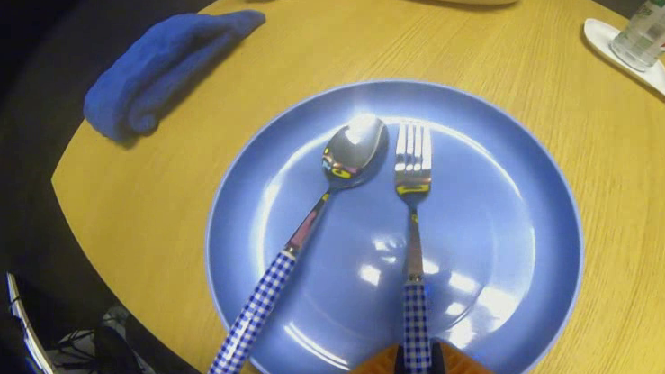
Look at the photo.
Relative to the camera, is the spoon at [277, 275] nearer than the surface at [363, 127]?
Yes
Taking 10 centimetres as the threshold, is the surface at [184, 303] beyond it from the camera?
Yes
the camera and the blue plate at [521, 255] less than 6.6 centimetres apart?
No
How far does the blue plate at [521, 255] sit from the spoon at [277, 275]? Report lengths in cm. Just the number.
13.3
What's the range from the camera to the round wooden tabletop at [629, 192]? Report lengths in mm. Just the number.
127
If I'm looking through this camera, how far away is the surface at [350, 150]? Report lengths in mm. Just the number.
166
